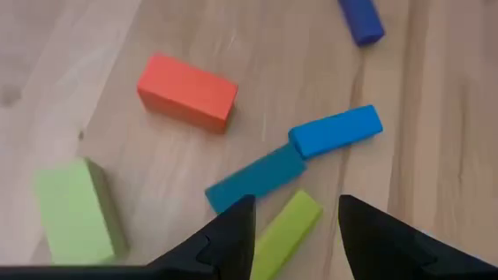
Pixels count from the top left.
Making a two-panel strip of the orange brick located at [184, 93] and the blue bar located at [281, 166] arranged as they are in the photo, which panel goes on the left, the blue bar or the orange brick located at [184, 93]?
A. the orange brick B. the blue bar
A.
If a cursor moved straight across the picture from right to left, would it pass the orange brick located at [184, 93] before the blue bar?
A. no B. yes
A.
